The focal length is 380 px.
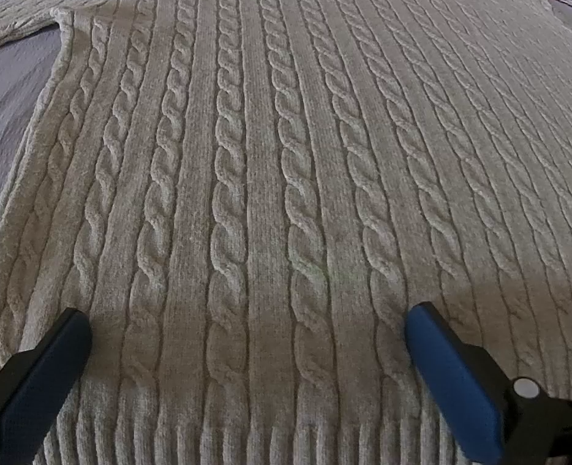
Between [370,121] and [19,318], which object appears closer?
[19,318]

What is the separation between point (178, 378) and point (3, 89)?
0.661 feet

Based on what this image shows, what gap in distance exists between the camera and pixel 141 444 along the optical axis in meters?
0.086

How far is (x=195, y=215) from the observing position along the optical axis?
126 millimetres

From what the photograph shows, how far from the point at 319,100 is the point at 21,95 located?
0.166 m

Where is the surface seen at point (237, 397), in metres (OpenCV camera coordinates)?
(-0.012, 0.046, 0.097)

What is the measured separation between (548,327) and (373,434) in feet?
0.247

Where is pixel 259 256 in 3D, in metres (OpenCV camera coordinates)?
(-0.008, 0.008, 0.120)

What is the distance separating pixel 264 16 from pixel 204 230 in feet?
0.490

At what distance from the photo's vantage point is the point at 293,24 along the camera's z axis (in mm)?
195

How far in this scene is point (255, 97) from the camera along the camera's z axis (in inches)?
6.26

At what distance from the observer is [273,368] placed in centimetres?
10.2

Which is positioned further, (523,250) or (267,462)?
(523,250)

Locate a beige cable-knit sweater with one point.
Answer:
(281, 173)

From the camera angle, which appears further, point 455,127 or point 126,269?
point 455,127

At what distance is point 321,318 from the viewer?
0.363 ft

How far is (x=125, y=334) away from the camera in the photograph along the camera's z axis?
102 mm

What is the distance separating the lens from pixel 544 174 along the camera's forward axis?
14.9 centimetres
